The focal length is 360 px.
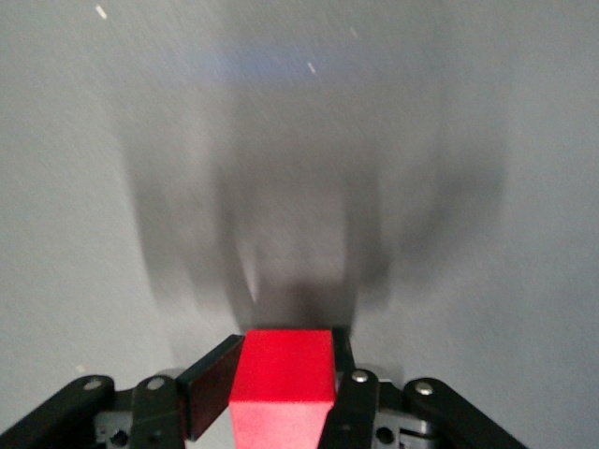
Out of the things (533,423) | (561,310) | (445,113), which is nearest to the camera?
(445,113)

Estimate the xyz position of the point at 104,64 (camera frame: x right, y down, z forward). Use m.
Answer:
(-0.066, -0.054, 0.120)

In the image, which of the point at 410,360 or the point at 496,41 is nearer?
the point at 496,41

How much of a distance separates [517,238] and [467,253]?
0.021 meters

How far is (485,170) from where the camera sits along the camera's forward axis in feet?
0.444

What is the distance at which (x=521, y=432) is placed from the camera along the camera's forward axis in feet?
0.587

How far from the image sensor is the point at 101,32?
4.61 inches

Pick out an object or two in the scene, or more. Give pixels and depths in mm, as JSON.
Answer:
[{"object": "red cube", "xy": [285, 380], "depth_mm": 123}]

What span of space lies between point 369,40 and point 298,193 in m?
0.057

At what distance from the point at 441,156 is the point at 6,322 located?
189 mm

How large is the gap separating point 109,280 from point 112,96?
71 mm

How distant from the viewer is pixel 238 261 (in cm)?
14.5

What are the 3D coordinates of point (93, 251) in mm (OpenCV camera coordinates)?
(-82, 10, 142)

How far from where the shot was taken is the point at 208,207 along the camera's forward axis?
0.451ft

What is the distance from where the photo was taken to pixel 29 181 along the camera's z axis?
0.434 feet

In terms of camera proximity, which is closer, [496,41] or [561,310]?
[496,41]

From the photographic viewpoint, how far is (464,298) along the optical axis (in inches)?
6.03

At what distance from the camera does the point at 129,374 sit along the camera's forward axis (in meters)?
0.162
